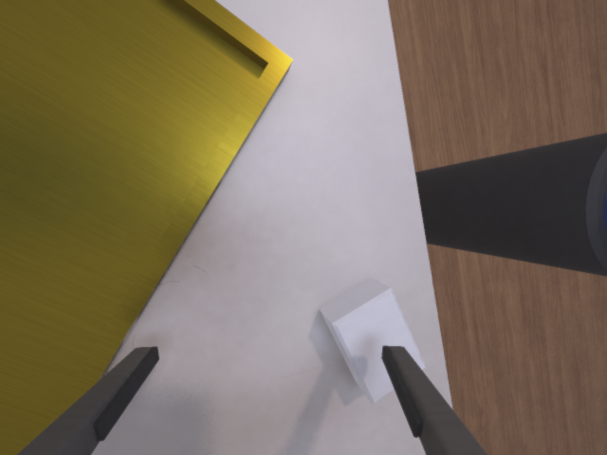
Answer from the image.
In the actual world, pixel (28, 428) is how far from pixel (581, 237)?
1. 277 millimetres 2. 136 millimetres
1. 277 millimetres
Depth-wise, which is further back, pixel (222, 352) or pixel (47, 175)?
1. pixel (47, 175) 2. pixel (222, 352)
2. pixel (222, 352)
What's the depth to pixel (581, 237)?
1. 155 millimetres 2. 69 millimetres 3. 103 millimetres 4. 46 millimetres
1. 155 millimetres
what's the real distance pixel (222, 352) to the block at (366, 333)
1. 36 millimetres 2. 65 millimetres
2. 65 millimetres
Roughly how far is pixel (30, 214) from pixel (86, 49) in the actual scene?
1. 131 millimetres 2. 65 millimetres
2. 65 millimetres
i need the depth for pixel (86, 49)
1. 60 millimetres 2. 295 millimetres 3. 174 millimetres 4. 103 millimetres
4. 103 millimetres
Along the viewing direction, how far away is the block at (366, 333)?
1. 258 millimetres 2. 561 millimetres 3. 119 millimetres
3. 119 millimetres
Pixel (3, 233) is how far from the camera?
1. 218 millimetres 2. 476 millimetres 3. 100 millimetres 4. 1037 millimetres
3. 100 millimetres
